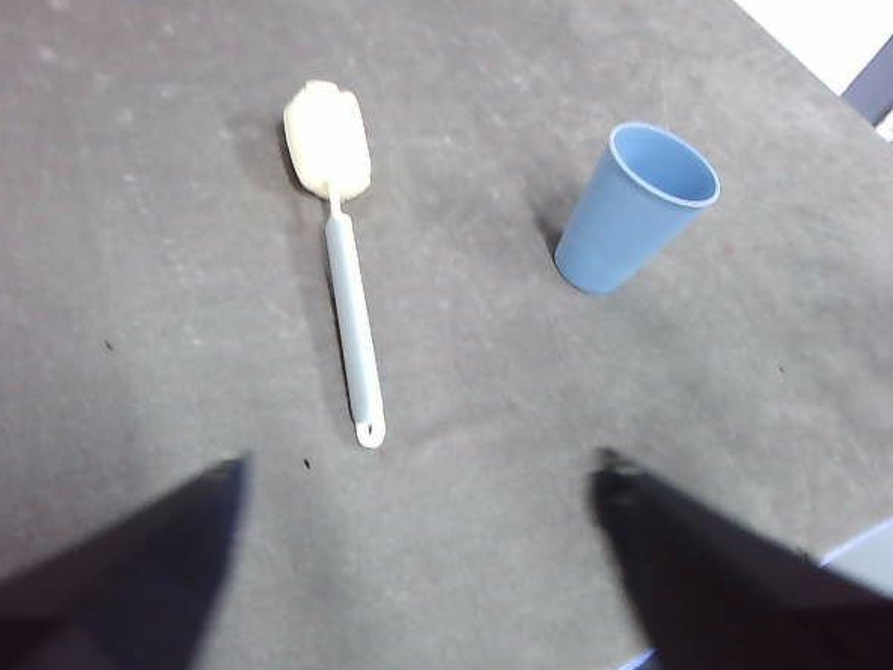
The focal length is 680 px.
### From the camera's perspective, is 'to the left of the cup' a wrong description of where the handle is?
no

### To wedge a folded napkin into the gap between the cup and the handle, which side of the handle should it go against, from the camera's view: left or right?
right

